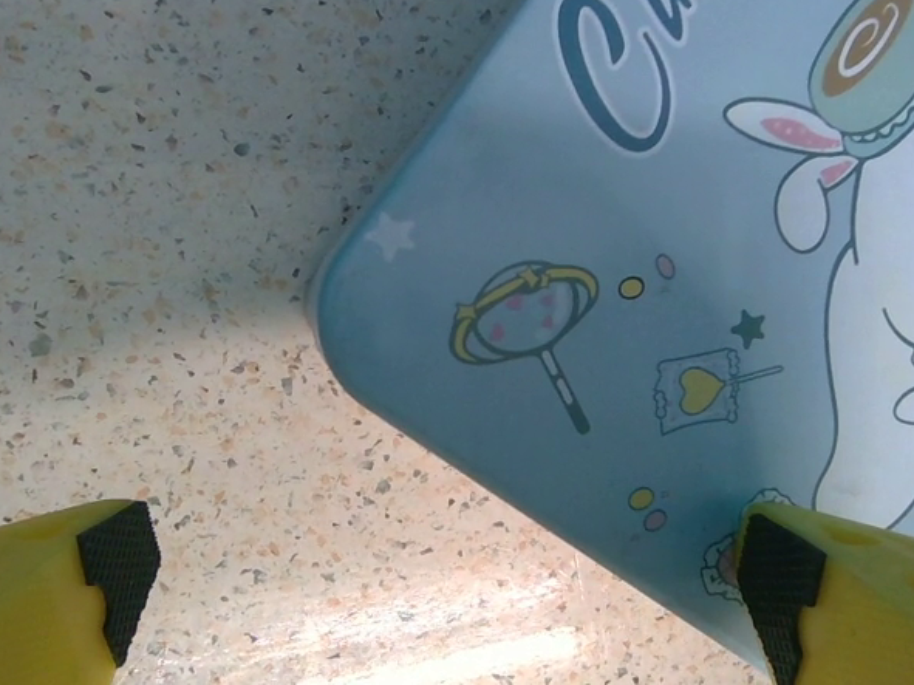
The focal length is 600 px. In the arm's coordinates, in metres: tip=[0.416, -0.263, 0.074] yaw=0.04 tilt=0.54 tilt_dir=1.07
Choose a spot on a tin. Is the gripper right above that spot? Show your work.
Tin: pixel (633, 299)
Spot straight below the gripper: (369, 446)
Offset right in the picture ≈ 0.026 m
Offset up in the picture ≈ 0.037 m
Picture right, in the arm's axes = (cos(yaw), sin(yaw)) = (cos(0.04), sin(0.04)) = (0.999, 0.040)
Picture up, in the arm's axes = (-sin(yaw), cos(yaw)) = (-0.040, 0.999)
Move = offset right × picture right + offset up × picture up = 0.026 × (0.999, 0.040) + 0.037 × (-0.040, 0.999) = (0.024, 0.038) m
Goal = tip + move = (0.416, -0.263) + (0.024, 0.038) = (0.440, -0.225) m
Distance to move = √(0.024² + 0.038²) = 0.045 m
Lined up (within 0.02 m)? 0.045 ≥ 0.02, so no
